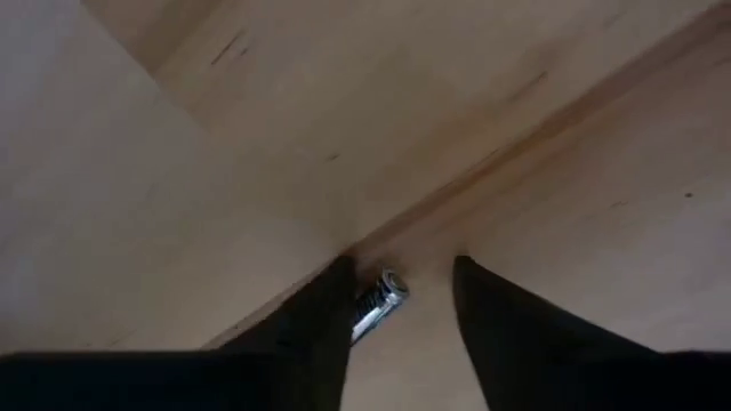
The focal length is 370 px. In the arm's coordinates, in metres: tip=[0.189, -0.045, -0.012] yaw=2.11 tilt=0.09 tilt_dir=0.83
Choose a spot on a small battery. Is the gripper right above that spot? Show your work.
Small battery: pixel (384, 297)
Spot straight below the gripper: (402, 273)
Gap right in the image ≈ -0.005 m
Gap up in the image ≈ -0.005 m
Image right, in the arm's axes = (cos(yaw), sin(yaw)) = (cos(2.11), sin(2.11)) = (-0.513, 0.858)
Image up, in the arm's axes = (-sin(yaw), cos(yaw)) = (-0.858, -0.513)
Move = gap right · image right + gap up · image up = -0.005 · (-0.513, 0.858) + (-0.005) · (-0.858, -0.513) = (0.007, -0.002) m
Goal = tip + move = (0.189, -0.045) + (0.007, -0.002) = (0.196, -0.047) m
Distance to move = √(0.007² + (-0.002)²) = 0.007 m
Lined up (within 0.02 m)? 0.007 < 0.02, so yes
